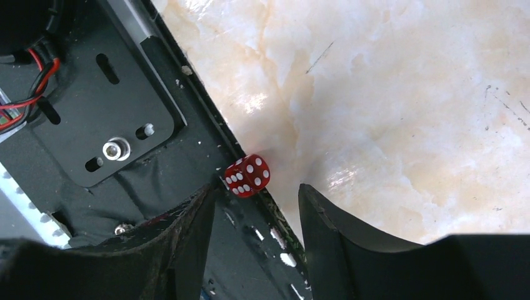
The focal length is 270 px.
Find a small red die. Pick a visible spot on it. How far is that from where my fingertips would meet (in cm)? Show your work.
Where the fingertips would meet: pixel (258, 189), depth ≈ 14.9 cm
Small red die: pixel (247, 175), depth ≈ 13.6 cm
Forward = object depth − fingertip depth = 13.6 − 14.9 = -1.3 cm
Right of the fingertips ≈ -0.5 cm
Down from the fingertips ≈ -0.9 cm
Straight-line distance = √(forward² + right² + down²) = √((-1.3)² + (-0.5)² + (-0.9)²) = 1.7 cm
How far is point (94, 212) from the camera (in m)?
0.16
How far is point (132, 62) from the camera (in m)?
0.13
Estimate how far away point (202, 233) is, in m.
0.12
